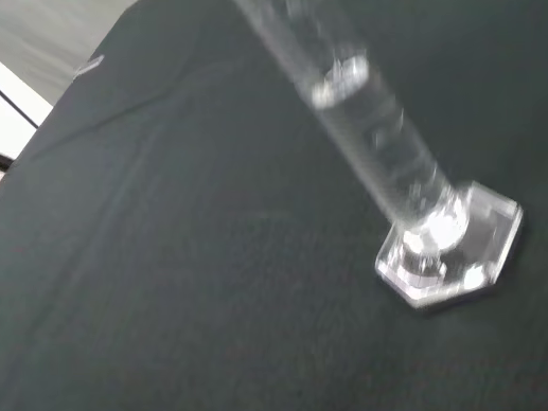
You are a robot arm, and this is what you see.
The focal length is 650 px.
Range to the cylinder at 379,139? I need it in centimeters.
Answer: It's 22.5 centimeters away.
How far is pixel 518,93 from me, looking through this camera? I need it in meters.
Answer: Maybe 0.312 meters.
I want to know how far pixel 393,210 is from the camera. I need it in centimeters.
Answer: It's about 24.8 centimeters away.
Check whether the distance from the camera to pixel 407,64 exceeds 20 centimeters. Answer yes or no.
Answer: Yes
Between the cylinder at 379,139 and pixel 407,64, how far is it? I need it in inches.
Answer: Around 7.2 inches.
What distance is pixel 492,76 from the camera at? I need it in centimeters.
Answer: The depth is 33.3 centimeters.
